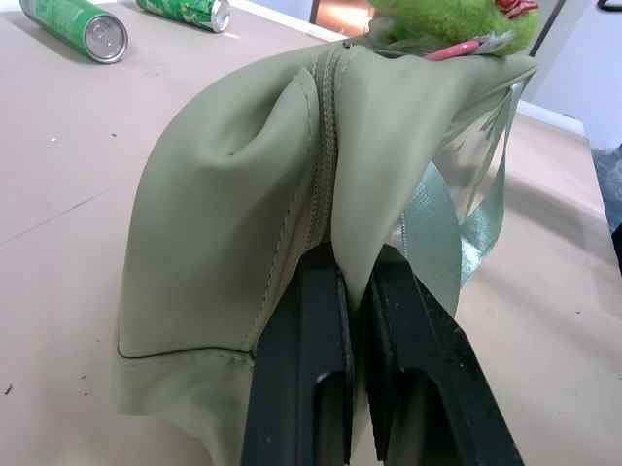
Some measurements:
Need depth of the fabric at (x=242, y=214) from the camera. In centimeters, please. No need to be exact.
Approximately 9 cm.

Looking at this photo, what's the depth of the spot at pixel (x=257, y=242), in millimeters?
About 96 mm.

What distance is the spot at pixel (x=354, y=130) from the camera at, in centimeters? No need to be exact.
It's about 8 cm away.

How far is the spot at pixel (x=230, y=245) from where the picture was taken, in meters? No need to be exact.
Estimated at 0.09 m.

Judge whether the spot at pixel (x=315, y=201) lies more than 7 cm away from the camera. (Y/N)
Y

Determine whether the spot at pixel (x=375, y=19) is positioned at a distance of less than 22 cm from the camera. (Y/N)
Y

